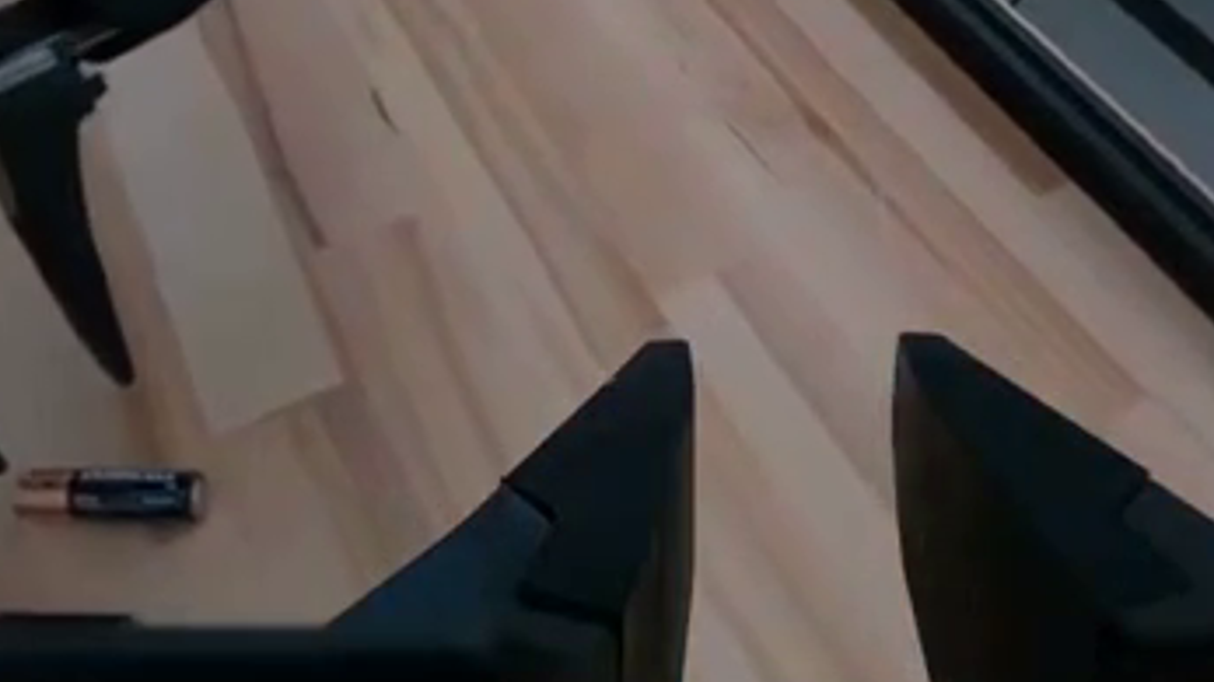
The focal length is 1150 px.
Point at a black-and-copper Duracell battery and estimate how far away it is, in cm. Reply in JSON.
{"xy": [124, 494], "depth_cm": 30.8}
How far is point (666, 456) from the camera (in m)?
0.080
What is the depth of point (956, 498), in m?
0.081
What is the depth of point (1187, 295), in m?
0.373
